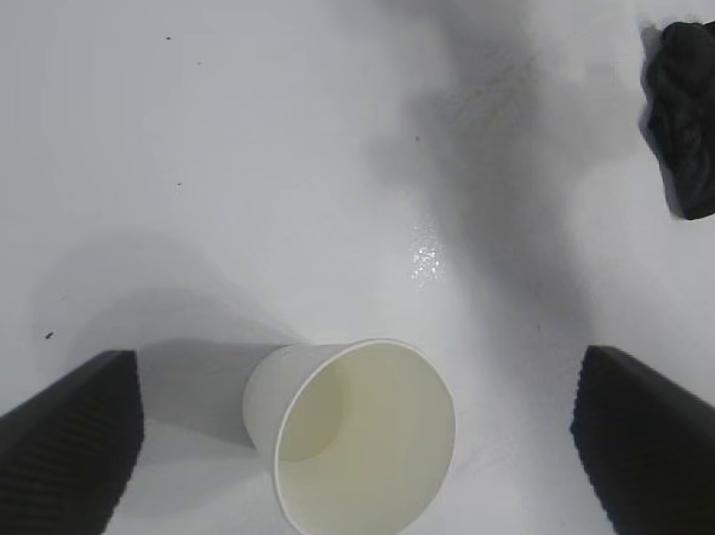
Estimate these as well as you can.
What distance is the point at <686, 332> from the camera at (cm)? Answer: ~38.8 centimeters.
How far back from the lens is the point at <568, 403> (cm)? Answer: ~34.9 centimeters.
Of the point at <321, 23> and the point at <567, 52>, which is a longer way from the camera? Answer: The point at <567, 52>.
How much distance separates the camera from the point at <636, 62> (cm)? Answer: ~37.4 centimeters.
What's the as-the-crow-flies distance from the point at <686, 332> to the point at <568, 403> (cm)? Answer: ~10.1 centimeters.
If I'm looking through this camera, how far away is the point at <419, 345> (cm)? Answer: ~31.1 centimeters.
